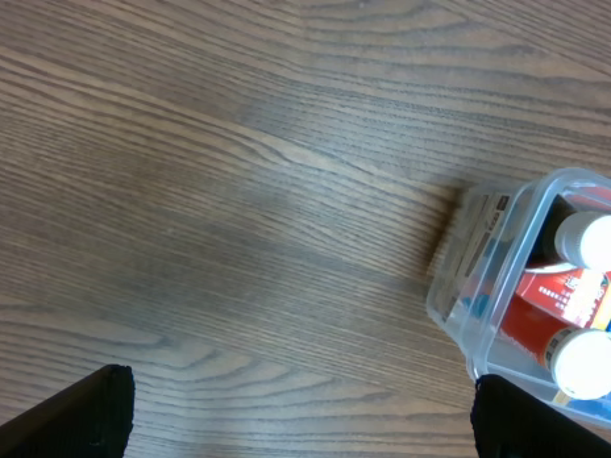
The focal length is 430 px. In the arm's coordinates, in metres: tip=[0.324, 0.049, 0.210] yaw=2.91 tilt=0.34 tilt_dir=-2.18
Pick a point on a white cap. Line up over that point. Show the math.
White cap: pixel (594, 236)
Going straight down, the gripper lands at: (261, 242)
Offset right in the image ≈ 0.161 m
Offset up in the image ≈ 0.019 m
Image right, in the arm's axes = (cos(yaw), sin(yaw)) = (cos(2.91), sin(2.91)) = (-0.973, 0.230)
Image up, in the arm's axes = (-sin(yaw), cos(yaw)) = (-0.230, -0.973)
Move = offset right · image right + offset up · image up = 0.161 · (-0.973, 0.230) + 0.019 · (-0.230, -0.973) = (-0.161, 0.019) m
Target = tip + move = (0.324, 0.049) + (-0.161, 0.019) = (0.163, 0.068) m
Length of the move = √((-0.161)² + 0.019²) = 0.162 m
Already lined up (within 0.02 m)? 0.162 ≥ 0.02, so no
